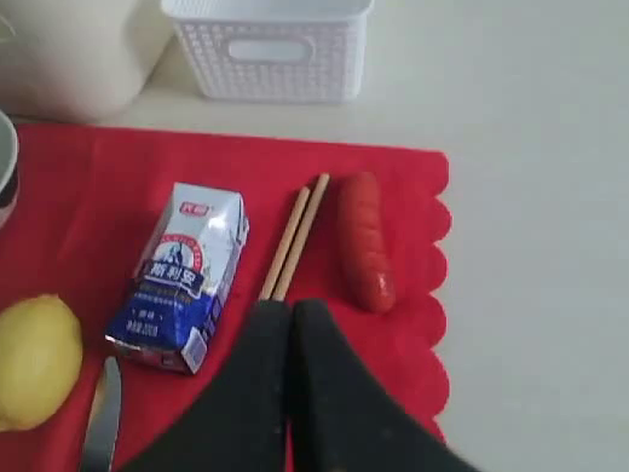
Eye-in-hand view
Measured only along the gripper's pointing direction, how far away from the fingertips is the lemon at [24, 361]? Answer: 6.1 inches
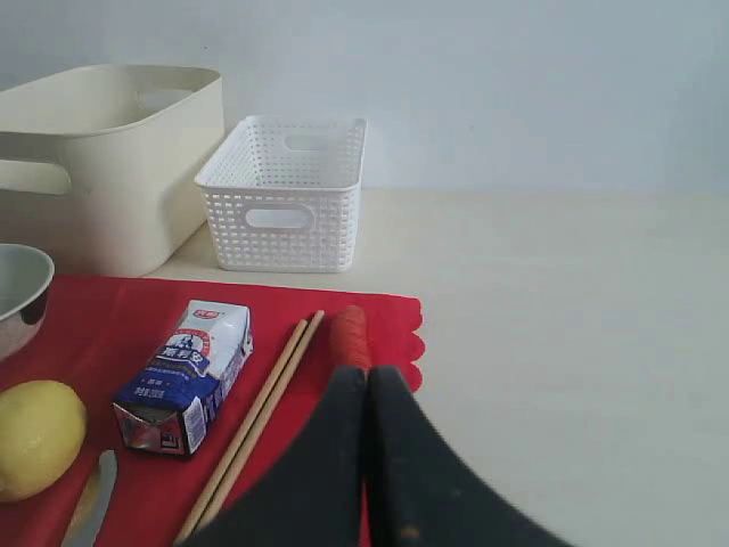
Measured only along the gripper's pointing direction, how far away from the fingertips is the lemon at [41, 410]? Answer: 6.5 inches
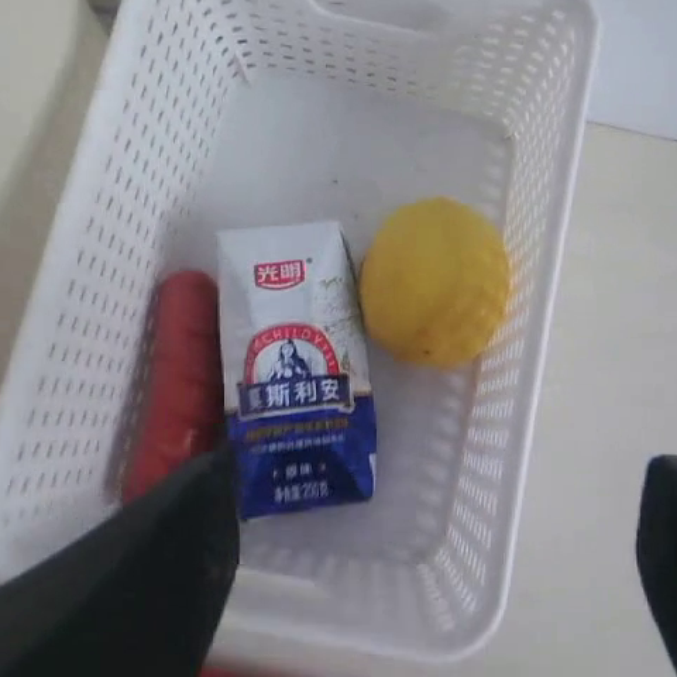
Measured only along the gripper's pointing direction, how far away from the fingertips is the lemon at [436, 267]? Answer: 5.0 inches
